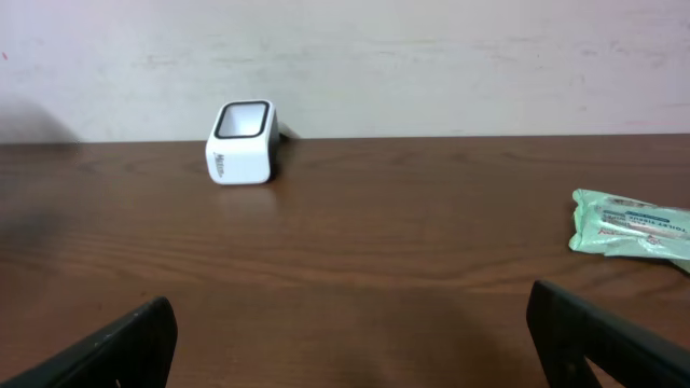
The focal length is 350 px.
Is the gripper going to be short of the teal pack even after moving 40 centimetres in the direction it points? Return a boolean.
False

How far forward along the gripper's axis does the small white box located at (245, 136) sit relative to the gripper's fingertips?
Approximately 38.6 centimetres.

Which way to the teal pack from the tool tip, left or right?
Right.

Which way is the small white box from the fingertips, left or right, and how far?
13.2 centimetres to the left.

